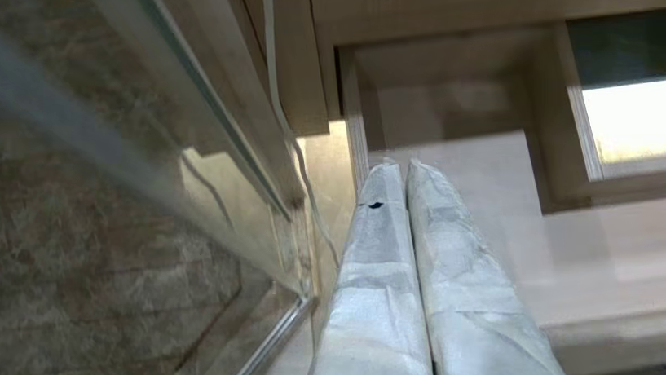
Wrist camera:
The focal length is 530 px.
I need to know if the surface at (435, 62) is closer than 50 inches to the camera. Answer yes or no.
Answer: Yes.
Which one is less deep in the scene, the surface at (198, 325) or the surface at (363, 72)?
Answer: The surface at (363, 72) is closer.
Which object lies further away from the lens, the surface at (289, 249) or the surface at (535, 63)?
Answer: The surface at (289, 249).
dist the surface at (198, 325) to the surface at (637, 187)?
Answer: It's about 24.8 inches.
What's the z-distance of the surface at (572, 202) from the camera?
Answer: The depth is 25.5 inches.
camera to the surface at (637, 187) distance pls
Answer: That's 24.7 inches.
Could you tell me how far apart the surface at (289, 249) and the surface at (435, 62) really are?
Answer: They're about 13.4 inches apart.
